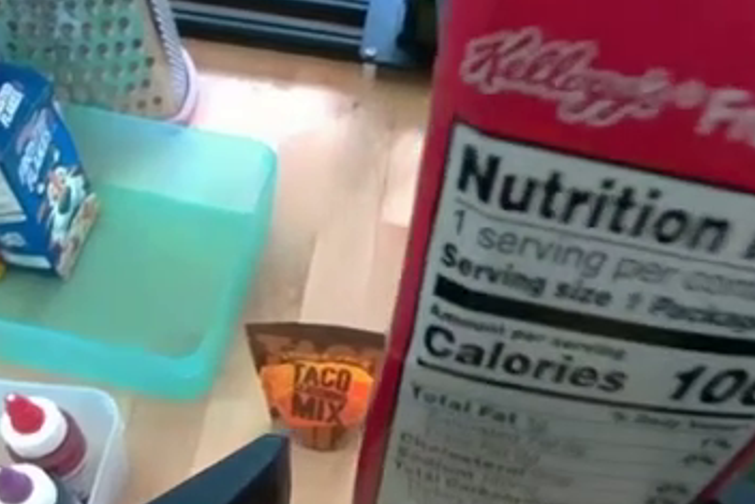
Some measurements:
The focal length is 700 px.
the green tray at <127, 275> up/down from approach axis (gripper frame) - down: 6.8 cm
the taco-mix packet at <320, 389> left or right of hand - left
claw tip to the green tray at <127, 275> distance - 44.5 cm
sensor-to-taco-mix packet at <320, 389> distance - 39.5 cm
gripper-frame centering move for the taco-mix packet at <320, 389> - left: 5.1 cm, down: 10.2 cm
